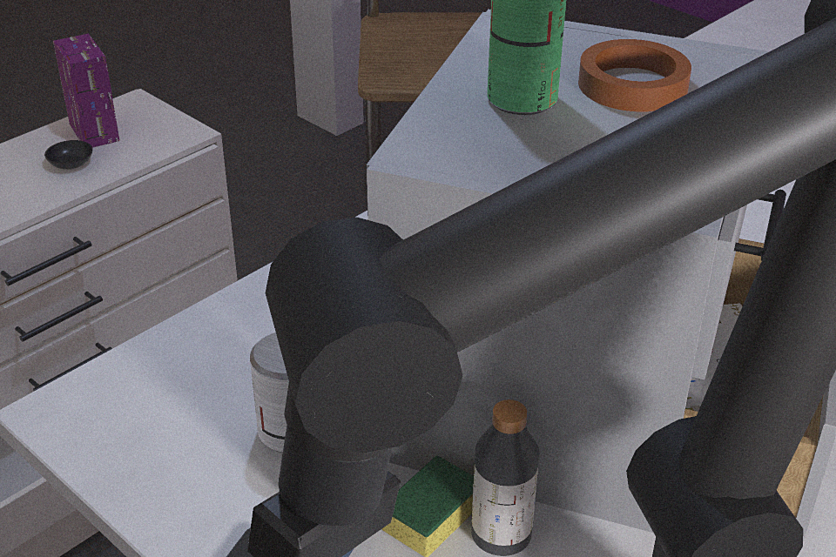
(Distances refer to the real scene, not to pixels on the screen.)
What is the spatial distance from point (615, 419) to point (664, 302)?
0.143 m

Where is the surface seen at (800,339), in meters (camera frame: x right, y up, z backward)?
(0.248, -0.040, -0.753)

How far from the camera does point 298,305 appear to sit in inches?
25.86

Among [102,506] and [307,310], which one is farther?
[102,506]

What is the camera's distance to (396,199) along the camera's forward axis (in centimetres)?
99.6

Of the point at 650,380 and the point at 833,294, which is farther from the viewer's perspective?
the point at 650,380

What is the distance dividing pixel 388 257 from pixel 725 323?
685mm

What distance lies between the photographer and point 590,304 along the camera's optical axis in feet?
3.244

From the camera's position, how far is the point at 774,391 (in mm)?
777

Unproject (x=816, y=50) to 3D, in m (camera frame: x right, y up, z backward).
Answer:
(0.223, 0.128, -0.651)

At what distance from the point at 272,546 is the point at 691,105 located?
1.226 feet

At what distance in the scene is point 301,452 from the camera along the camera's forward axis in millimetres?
706

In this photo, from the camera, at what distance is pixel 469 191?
966 mm

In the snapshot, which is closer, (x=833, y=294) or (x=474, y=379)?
(x=833, y=294)

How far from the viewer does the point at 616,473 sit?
1.091 meters

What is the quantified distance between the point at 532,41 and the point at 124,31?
3094mm

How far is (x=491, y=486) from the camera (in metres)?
1.044
